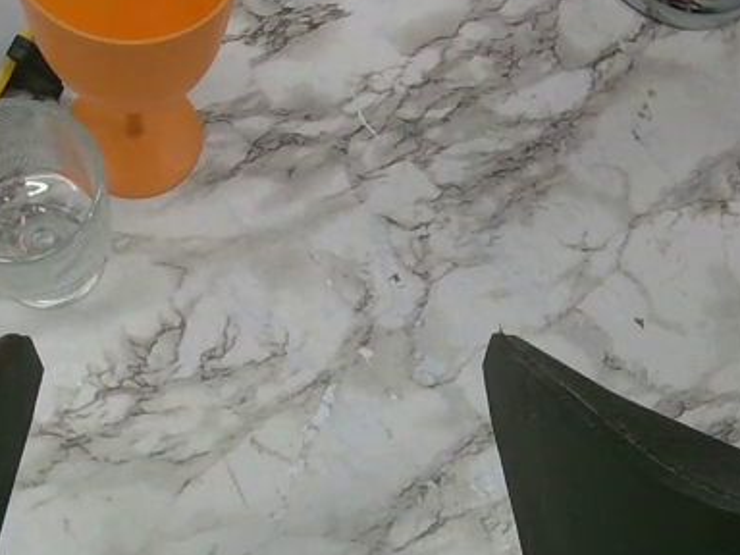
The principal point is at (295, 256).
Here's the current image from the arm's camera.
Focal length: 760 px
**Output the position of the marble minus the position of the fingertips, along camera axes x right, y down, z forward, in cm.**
(10.9, -8.4, 30.9)

